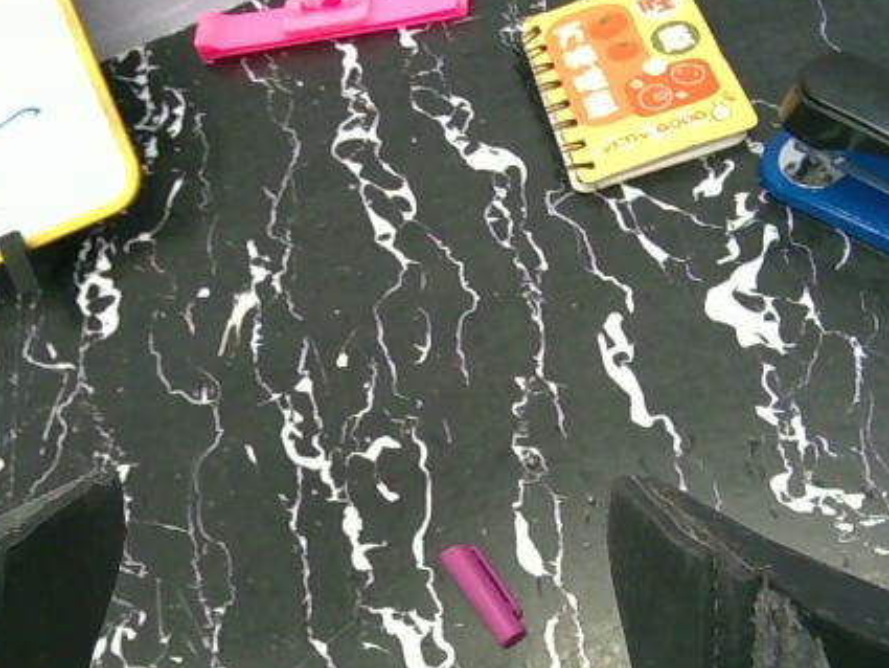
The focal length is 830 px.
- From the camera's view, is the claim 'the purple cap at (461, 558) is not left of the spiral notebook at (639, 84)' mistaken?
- yes
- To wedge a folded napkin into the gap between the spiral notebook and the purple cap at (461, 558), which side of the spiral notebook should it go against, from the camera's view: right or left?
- left
